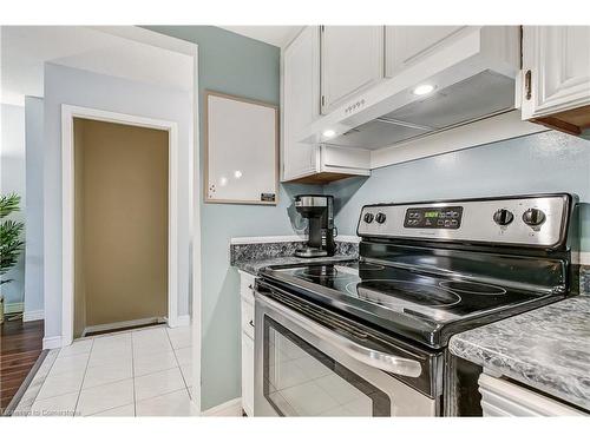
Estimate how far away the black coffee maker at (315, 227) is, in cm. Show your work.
Opposite edges: (314, 194), (315, 257)
Real span ≈ 38.6 cm
Span in the image = sqrt((315 - 314)^2 + (257 - 194)^2) = 63 px
Focal length ≈ 290 px
Distance = focal length * real span / span in the image = 290 * 38.6 / 63 = 177.7 cm
